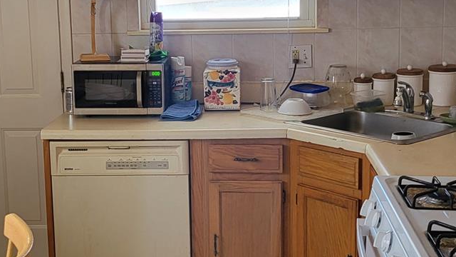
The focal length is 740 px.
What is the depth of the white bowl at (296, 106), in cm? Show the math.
Endpoints: (278, 109), (311, 109)
Real span ≈ 15.6 cm
Apparent span = 311 - 278 = 33 px
Depth = focal length * real span / apparent span = 740 * 15.6 / 33 = 349.8 cm
